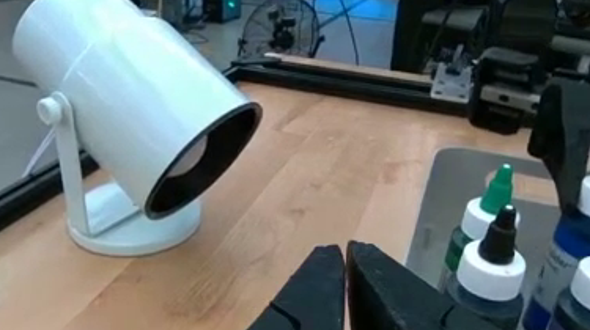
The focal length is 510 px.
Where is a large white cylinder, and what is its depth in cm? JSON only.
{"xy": [167, 121], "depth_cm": 31.6}
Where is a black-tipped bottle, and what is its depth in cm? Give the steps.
Location: (493, 263)
Edges: (464, 251), (522, 274)
Span in the image = sqrt((522 - 464)^2 + (274 - 251)^2) = 62 px
Actual span ≈ 2.6 cm
Depth = focal length * actual span / span in the image = 510 * 2.6 / 62 = 21.4 cm
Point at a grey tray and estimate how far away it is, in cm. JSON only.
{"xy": [461, 167], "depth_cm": 38.6}
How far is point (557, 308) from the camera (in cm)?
23.7
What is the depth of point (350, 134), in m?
0.611
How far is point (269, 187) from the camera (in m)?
0.485
